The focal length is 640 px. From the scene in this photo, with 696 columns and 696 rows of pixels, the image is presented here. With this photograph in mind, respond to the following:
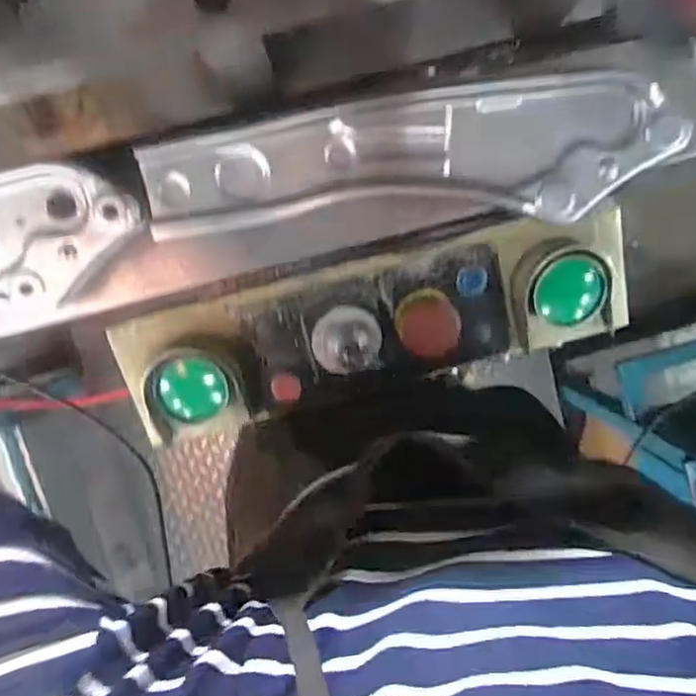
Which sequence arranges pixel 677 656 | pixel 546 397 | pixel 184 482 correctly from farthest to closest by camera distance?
pixel 546 397
pixel 184 482
pixel 677 656

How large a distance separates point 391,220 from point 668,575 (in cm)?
39.0

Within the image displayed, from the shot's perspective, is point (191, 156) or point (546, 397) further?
point (546, 397)

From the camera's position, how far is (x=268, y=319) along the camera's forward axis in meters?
0.62

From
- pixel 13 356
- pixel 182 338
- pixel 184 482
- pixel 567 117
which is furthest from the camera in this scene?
pixel 13 356

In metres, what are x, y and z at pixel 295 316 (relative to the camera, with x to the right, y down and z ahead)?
(-0.051, -0.030, 0.619)

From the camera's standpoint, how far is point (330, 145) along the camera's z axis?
525 millimetres

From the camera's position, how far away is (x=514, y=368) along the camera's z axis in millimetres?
1366

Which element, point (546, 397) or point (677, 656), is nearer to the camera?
point (677, 656)

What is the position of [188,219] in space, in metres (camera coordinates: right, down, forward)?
(-0.137, -0.110, 0.545)

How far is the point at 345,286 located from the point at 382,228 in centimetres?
6.7

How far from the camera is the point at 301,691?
21.6 cm

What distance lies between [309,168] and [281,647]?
0.40 meters

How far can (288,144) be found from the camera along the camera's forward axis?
20.56 inches

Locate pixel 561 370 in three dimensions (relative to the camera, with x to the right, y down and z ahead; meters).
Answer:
(0.465, 0.048, 1.396)

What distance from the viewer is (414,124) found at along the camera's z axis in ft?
1.72

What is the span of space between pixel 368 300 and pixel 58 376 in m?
0.88

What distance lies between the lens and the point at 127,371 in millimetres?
620

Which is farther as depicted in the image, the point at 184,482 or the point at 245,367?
the point at 184,482

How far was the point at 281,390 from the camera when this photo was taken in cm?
63.6

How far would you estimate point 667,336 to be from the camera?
170.3 cm

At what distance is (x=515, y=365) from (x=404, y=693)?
120.4 cm

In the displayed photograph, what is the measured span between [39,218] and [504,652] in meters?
0.49
